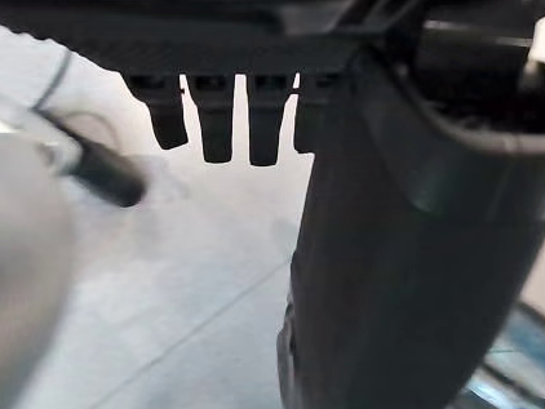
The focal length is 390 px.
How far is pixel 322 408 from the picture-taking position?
0.244ft

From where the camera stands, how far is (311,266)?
6.3 centimetres

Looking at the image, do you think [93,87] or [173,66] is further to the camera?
[93,87]

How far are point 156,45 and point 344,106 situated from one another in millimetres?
28

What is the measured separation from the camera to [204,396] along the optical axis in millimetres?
609

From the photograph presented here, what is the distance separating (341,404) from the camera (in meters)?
0.070

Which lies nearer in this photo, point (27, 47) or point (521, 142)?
point (521, 142)

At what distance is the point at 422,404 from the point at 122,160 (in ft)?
1.854

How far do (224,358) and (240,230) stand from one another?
8.04 inches

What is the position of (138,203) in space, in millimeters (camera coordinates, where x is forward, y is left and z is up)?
(571, 199, 2)

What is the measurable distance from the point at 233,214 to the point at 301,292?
1.767ft

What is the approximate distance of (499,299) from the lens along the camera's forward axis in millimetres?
49

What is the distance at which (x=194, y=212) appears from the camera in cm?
58.5

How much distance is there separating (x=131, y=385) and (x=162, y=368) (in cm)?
5.0

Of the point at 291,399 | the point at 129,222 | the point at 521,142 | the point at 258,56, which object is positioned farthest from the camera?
the point at 129,222

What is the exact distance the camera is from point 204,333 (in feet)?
1.976

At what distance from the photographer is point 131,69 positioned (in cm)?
6.7

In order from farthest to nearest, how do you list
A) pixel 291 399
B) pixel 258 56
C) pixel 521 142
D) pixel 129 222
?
pixel 129 222, pixel 291 399, pixel 258 56, pixel 521 142

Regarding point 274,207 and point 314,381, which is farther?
point 274,207

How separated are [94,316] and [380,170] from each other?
60.3 centimetres

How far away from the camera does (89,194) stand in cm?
55.5

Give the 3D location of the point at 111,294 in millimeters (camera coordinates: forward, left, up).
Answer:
(561, 236, -132)

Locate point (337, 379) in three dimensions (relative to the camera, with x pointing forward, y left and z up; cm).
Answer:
(6.7, -1.1, -3.0)
